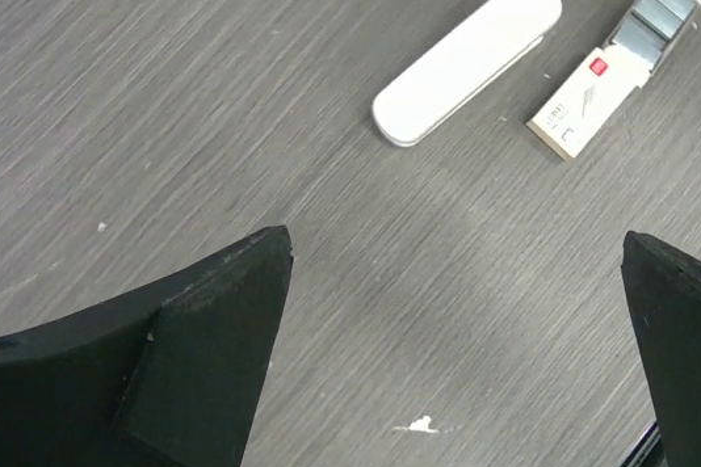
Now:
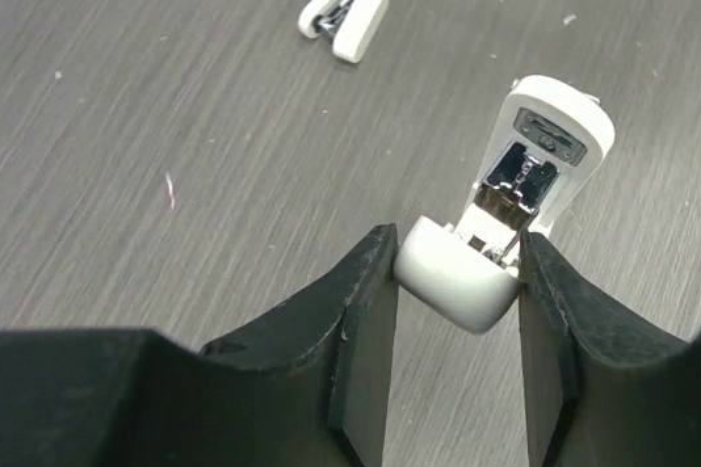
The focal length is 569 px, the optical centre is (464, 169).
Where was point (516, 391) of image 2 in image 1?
[502, 283]
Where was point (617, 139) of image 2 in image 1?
[699, 55]
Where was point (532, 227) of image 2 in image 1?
moved
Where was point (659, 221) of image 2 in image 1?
out of view
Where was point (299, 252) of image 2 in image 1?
[307, 51]
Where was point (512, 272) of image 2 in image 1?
moved
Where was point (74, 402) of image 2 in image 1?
on the gripper
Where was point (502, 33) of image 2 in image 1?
out of view
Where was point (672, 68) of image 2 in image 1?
out of view
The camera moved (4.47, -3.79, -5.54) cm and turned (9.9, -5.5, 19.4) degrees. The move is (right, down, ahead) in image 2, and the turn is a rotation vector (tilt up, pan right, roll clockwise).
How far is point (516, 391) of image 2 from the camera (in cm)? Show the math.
Same point in image 1: (502, 283)
Lens distortion: small
With the camera's turn undone = (502, 283) rotated by (-9.9, 5.5, -19.4) degrees = (615, 360)
Shift in x = 615 - 516 = 99 px
Pixels from centre = 615 - 464 = 151 px
Depth = (focal length * move right - pixels from centre * move ahead) / shift = (569 * 4.47 - 151 * (-5.54)) / 99 = (2543.43 - (-836.54)) / 99 = 3379.97 / 99 = 34.1 cm
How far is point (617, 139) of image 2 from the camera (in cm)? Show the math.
Same point in image 1: (699, 55)
Lens distortion: small
With the camera's turn undone = (699, 55) rotated by (-9.9, 5.5, -19.4) degrees = (720, 69)
Shift in x = 720 - 617 = 103 px
Pixels from centre = 720 - 464 = 256 px
Depth = (focal length * move right - pixels from centre * move ahead) / shift = (569 * 4.47 - 256 * (-5.54)) / 103 = (2543.43 - (-1418.24)) / 103 = 3961.67 / 103 = 38.5 cm
